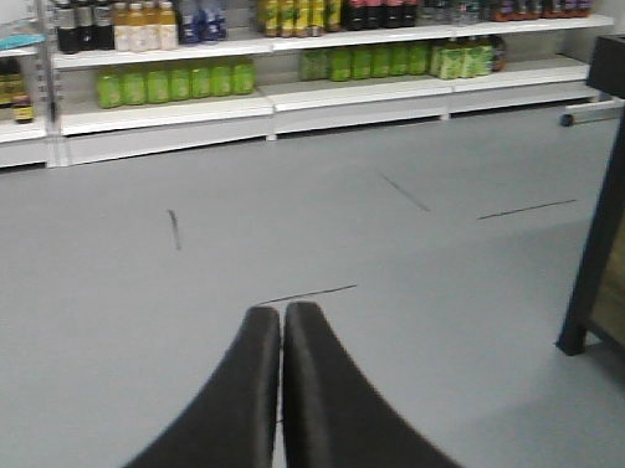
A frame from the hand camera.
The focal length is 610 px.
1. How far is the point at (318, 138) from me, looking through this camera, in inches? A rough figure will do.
I'd say 111 inches.
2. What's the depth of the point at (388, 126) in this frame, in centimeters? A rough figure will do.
Depth: 296 centimeters.
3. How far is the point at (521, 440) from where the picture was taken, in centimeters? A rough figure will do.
It's 132 centimeters away.
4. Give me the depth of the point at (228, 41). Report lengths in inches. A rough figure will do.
About 105 inches from the camera.
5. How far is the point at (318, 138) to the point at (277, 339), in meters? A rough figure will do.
The distance is about 2.75 meters.
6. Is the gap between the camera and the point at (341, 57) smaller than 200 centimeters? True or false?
false
